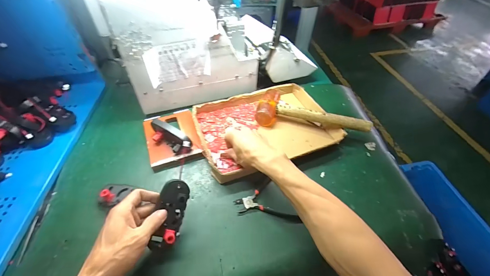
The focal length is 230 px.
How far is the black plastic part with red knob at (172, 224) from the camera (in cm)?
38.1
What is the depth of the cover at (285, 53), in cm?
72.1
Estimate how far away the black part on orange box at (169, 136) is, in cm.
51.9
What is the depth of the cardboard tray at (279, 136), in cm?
58.0
